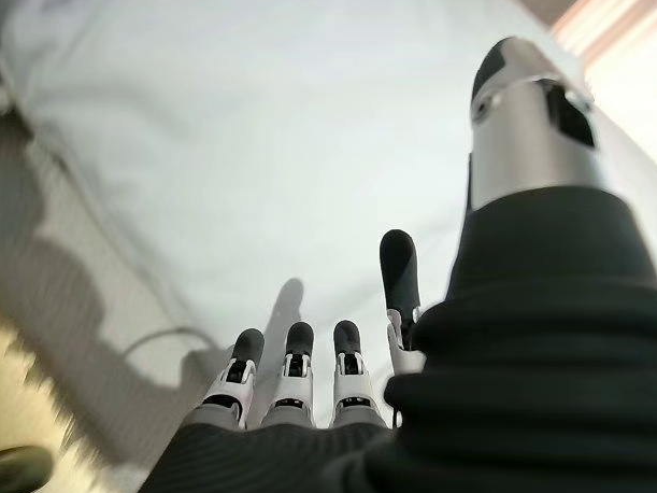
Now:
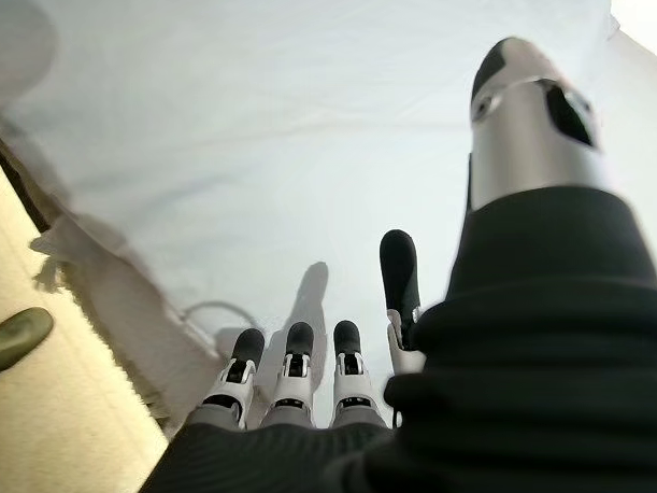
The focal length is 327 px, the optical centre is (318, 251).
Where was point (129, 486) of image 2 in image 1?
[42, 434]
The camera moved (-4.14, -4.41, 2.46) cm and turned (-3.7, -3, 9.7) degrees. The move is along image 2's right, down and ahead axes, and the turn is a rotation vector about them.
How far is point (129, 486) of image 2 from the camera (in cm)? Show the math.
Match in image 1: (42, 434)
Lens distortion: small
With the camera's turn undone = (42, 434) rotated by (3.7, 3, -9.7) degrees = (109, 440)
Disparity in y = 440 − 486 = -46 px
Pixels from centre = 440 − 251 = 189 px
Depth = (focal length × move down − pixels from centre × move ahead) / disparity = (327 × (-4.41) − 189 × 2.46) / (-46) = (-1442.07 − 464.94) / (-46) = -1907.01 / (-46) = 41.5 cm
